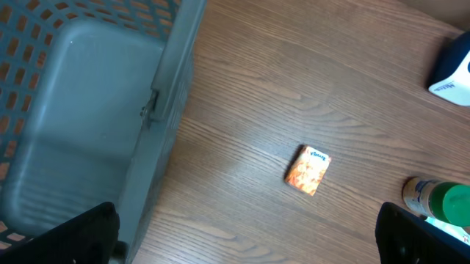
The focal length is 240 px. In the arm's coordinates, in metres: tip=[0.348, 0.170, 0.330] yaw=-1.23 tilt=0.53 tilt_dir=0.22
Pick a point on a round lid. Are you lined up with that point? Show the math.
Round lid: at (456, 202)
Where the gripper would land: (221, 163)
Offset right in the image ~ 0.363 m
Offset up in the image ~ -0.051 m
Image right, in the arm's axes = (cos(yaw), sin(yaw)) = (cos(-1.23), sin(-1.23)) = (0.334, -0.942)
Image up, in the arm's axes = (-sin(yaw), cos(yaw)) = (0.942, 0.334)
Move = offset right * image right + offset up * image up = 0.363 * (0.334, -0.942) + (-0.051) * (0.942, 0.334) = (0.073, -0.359) m
Goal = tip + move = (0.348, 0.170) + (0.073, -0.359) = (0.421, -0.189) m
Distance to move = sqrt(0.073**2 + (-0.359)**2) = 0.366 m
Lined up (within 0.02 m)? 0.366 >= 0.02, so no
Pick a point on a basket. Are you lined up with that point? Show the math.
Basket: at (97, 53)
Where the gripper would land: (221, 163)
Offset right in the image ~ -0.218 m
Offset up in the image ~ 0.185 m
Image right, in the arm's axes = (cos(yaw), sin(yaw)) = (cos(-1.23), sin(-1.23)) = (0.334, -0.942)
Image up, in the arm's axes = (-sin(yaw), cos(yaw)) = (0.942, 0.334)
Move = offset right * image right + offset up * image up = -0.218 * (0.334, -0.942) + 0.185 * (0.942, 0.334) = (0.101, 0.267) m
Goal = tip + move = (0.348, 0.170) + (0.101, 0.267) = (0.449, 0.437) m
Distance to move = sqrt(0.101**2 + 0.267**2) = 0.285 m
Lined up (within 0.02 m)? 0.285 >= 0.02, so no
